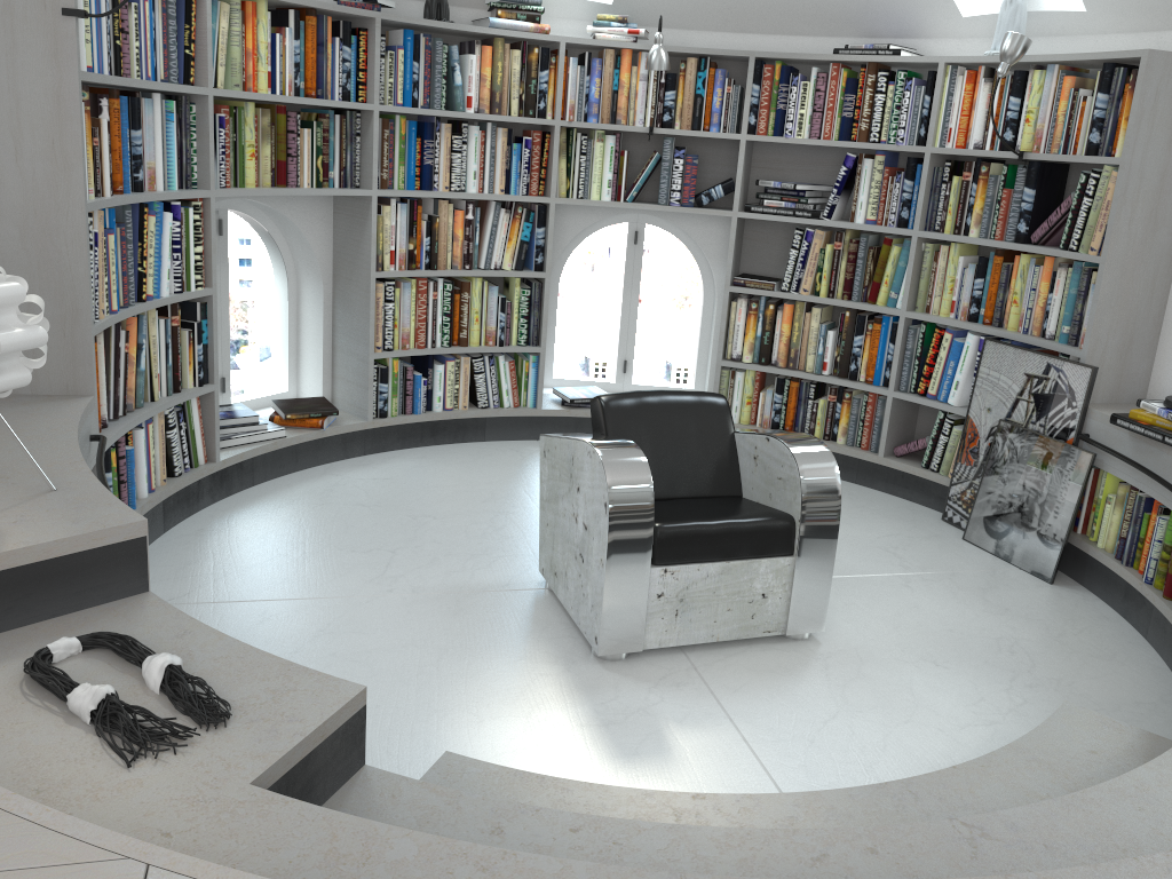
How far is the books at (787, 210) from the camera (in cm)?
522.5
